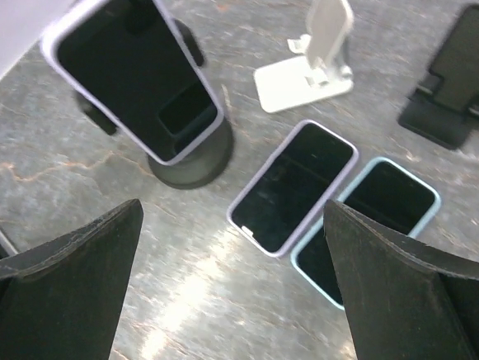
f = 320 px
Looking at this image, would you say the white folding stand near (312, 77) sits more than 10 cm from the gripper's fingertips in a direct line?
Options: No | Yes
Yes
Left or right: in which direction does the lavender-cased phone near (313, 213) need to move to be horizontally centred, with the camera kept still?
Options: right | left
left
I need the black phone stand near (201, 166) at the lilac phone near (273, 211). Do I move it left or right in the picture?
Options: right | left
right
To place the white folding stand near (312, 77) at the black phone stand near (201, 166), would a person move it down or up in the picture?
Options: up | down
down
